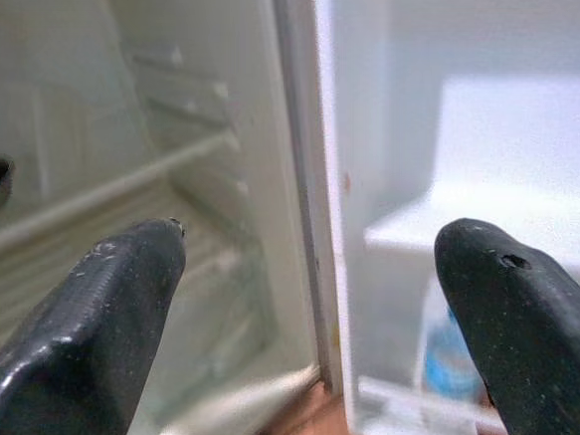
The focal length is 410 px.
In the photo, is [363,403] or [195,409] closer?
[363,403]

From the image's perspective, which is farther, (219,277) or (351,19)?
(219,277)

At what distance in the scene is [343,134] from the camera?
0.307 m

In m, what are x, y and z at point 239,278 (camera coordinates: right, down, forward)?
(-0.074, 0.089, 0.592)

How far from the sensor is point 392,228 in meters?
0.336

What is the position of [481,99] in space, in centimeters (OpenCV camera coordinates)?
(13.3, -8.2, 28.0)

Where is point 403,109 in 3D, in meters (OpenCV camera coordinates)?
(0.085, -0.080, 0.303)

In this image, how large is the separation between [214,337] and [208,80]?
15.14 inches

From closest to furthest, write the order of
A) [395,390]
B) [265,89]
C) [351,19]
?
[351,19] → [265,89] → [395,390]

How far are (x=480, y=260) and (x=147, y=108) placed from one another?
0.548 metres

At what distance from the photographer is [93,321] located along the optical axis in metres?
0.061

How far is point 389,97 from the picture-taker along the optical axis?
0.975 feet

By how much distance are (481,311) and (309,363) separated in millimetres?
651

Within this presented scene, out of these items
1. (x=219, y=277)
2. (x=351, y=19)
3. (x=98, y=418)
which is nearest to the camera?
(x=98, y=418)

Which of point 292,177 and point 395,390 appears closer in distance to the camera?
point 292,177

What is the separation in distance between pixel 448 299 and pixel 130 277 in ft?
0.242

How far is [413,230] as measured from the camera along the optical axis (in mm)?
329

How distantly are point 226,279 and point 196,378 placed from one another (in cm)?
18.6

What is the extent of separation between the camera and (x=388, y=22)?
0.873 ft

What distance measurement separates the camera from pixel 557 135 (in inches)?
10.83

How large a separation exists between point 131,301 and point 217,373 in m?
0.646

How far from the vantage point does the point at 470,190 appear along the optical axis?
0.326 meters

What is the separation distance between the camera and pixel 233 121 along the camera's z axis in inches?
16.64
